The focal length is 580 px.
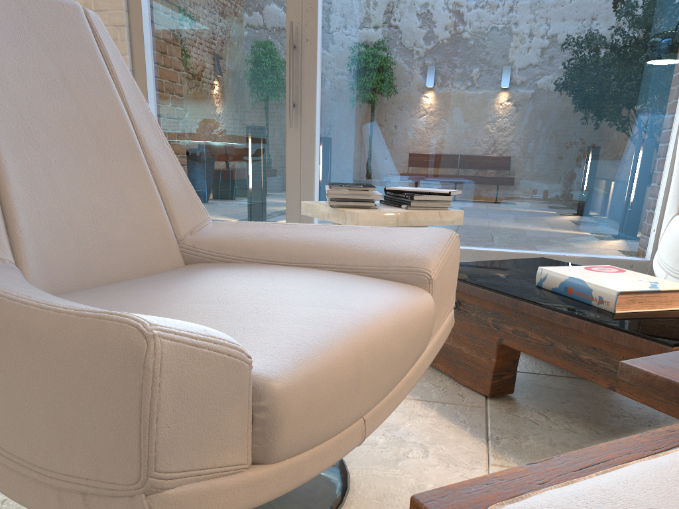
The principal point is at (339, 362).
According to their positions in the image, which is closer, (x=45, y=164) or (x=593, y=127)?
(x=45, y=164)

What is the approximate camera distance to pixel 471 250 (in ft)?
10.5

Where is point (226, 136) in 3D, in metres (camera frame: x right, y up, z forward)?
(-0.66, 1.32, 3.37)

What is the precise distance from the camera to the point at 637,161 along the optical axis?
9.66ft

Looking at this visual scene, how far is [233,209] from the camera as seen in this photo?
11.5ft

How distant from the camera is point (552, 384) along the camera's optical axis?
6.26 feet

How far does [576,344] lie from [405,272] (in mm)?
510

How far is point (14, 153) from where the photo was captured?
111 cm

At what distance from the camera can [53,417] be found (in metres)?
0.64

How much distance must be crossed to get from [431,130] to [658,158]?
115cm

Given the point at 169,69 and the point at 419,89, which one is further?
the point at 169,69

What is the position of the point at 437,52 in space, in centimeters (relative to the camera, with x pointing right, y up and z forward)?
(51, 160, 299)

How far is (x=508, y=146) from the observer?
3.05 meters

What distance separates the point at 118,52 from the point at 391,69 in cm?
204

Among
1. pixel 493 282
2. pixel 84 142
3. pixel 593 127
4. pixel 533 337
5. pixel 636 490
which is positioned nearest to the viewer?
pixel 636 490

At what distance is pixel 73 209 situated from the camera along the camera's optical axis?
3.97ft

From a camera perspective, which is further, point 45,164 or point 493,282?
point 493,282

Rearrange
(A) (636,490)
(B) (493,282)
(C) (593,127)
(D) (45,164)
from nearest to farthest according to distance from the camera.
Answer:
(A) (636,490) → (D) (45,164) → (B) (493,282) → (C) (593,127)

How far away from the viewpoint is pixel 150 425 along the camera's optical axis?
1.94 feet

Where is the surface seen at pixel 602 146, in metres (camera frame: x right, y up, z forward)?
(1.35, 1.10, 2.96)

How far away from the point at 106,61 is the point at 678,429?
1.39 m

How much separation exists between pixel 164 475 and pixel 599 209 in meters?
3.04

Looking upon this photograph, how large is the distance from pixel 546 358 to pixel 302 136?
2220 mm
